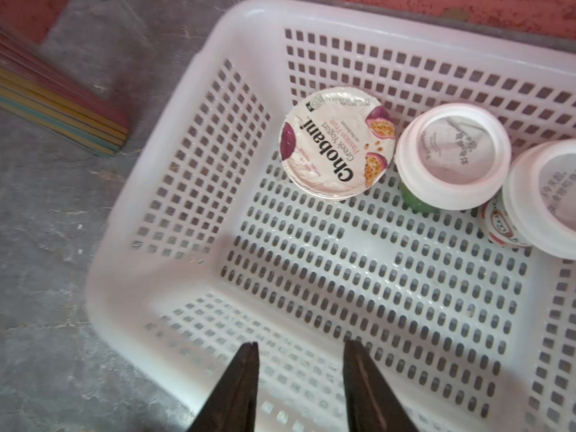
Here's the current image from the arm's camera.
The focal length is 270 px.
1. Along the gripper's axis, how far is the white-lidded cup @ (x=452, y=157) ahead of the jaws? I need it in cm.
12.1 cm.
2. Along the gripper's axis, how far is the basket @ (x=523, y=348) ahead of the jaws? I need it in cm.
8.0 cm.
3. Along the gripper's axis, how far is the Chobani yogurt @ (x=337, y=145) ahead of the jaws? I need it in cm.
15.8 cm.
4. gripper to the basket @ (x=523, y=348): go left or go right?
Right.
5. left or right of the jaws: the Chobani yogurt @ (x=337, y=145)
Right.
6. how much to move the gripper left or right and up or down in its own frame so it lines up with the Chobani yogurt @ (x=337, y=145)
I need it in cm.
3.2 cm to the right and 3.2 cm up.
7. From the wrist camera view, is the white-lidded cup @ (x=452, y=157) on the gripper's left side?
No.
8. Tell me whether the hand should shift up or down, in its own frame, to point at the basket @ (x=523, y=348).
Down.
